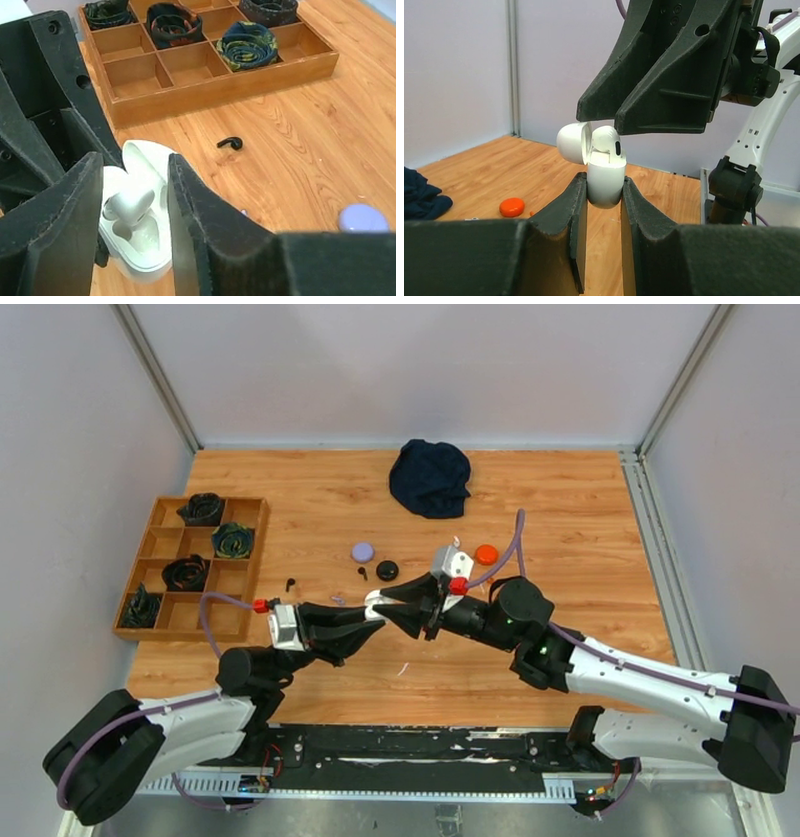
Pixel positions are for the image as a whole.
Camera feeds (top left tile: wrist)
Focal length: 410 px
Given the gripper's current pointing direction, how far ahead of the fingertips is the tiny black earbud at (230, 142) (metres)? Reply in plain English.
The along-axis distance from the fingertips to the tiny black earbud at (230, 142) works out to 0.231 m.
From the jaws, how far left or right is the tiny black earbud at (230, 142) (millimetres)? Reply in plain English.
The TCP must translate sideways to align with the tiny black earbud at (230, 142), by 109 mm to the right.
